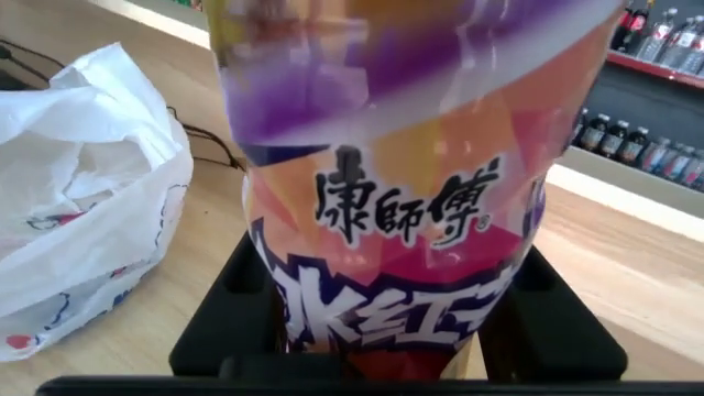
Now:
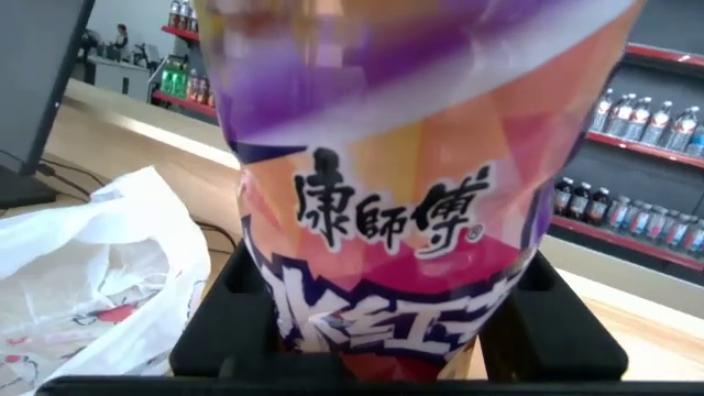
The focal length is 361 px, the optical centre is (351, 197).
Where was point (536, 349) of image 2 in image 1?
on the gripper
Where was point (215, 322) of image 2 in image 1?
on the gripper
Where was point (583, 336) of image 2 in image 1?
on the gripper
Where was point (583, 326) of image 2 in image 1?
on the gripper
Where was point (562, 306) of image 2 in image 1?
on the gripper
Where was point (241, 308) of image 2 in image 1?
on the gripper
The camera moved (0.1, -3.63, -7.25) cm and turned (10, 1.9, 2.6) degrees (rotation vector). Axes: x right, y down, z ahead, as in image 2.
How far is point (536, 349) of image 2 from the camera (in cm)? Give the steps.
In image 1: it moves with the camera, so can't triangulate
Estimated depth: about 6.8 cm
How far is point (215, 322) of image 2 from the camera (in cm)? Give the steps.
In image 1: it moves with the camera, so can't triangulate
Estimated depth: about 7.3 cm
